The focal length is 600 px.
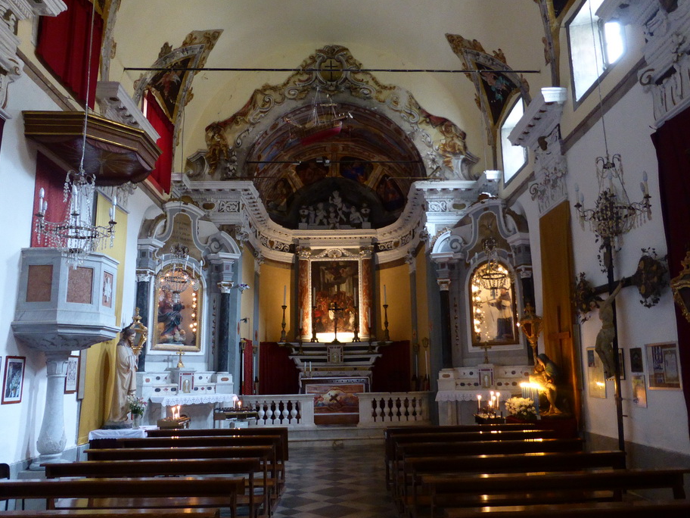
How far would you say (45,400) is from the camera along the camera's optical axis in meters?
7.76

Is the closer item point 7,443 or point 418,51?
point 7,443

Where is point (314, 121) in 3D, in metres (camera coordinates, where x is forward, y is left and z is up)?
(16.75, 0.85, 3.83)

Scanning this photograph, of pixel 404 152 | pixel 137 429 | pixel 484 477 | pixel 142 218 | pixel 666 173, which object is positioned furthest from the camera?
pixel 404 152

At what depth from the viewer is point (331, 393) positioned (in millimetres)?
15443

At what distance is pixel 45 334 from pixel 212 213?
28.5 feet

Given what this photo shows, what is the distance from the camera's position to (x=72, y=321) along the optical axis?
7.00m

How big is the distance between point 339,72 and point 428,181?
3.74 metres

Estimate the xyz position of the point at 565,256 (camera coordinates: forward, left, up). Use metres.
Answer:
(9.85, -3.64, 0.04)

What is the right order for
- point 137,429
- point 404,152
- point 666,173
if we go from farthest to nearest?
point 404,152 → point 137,429 → point 666,173

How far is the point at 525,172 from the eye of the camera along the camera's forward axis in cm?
1237

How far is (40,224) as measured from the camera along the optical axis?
7442 mm

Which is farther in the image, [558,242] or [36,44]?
[558,242]

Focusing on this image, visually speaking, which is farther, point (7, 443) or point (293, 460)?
point (293, 460)

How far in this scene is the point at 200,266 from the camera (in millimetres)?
14199

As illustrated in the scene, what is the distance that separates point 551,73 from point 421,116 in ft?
18.2

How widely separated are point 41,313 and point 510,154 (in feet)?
34.7

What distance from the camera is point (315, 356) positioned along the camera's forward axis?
18359 millimetres

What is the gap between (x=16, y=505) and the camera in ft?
19.6

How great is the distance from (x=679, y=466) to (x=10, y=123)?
8608 millimetres

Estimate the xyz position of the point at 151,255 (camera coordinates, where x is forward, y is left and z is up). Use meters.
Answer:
(12.91, 4.15, 0.07)

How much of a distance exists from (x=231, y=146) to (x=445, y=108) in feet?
18.7

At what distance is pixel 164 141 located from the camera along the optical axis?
14061 mm
